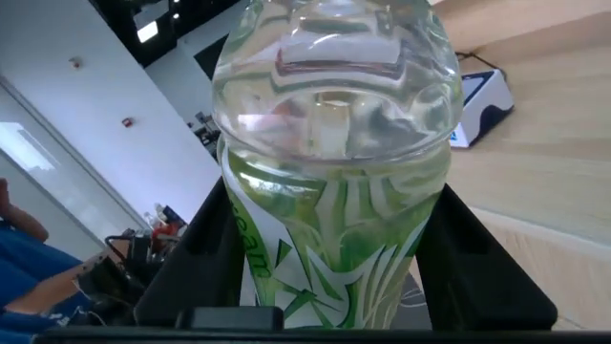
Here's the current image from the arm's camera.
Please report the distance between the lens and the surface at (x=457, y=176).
17.2 inches
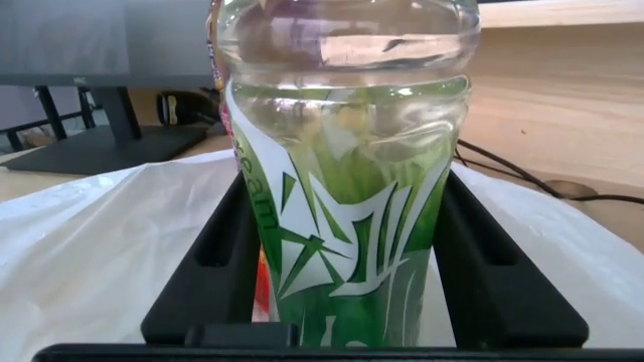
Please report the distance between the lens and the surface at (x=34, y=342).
6.3 inches
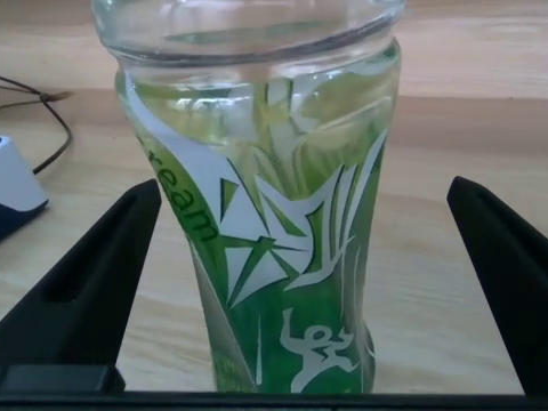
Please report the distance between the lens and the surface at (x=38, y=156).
16.5 inches
